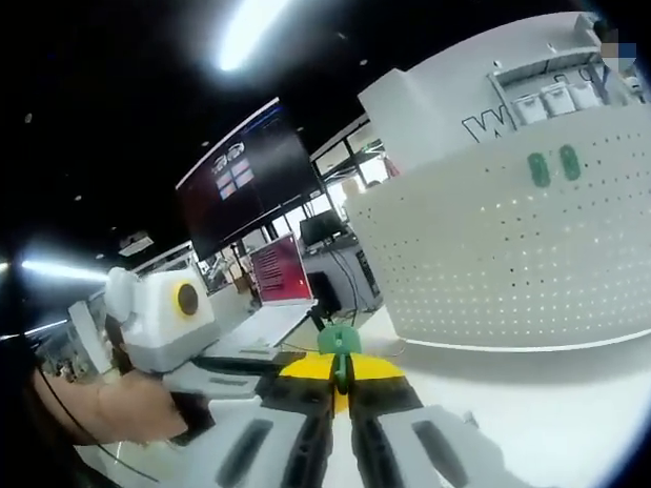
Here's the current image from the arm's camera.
Can you estimate how far the green hook assembly at (339, 342) is from the spot at pixel (423, 284)? Reply in plain English. Close to 32.2 centimetres.
From where the camera stands, is the spot at pixel (304, 283) or the green hook assembly at (339, 342) closer? Reply in plain English. The green hook assembly at (339, 342), I think.
At what distance from the camera does the spot at pixel (422, 181) appear? Reply in plain English. About 31.7 centimetres.
I'd like the distance from the camera to the spot at pixel (308, 189). Reply in plain English. Roughly 61.1 centimetres from the viewpoint.
How far is the spot at pixel (188, 99) away from the spot at pixel (304, 283)? Reply in plain English. Close to 224.3 centimetres.
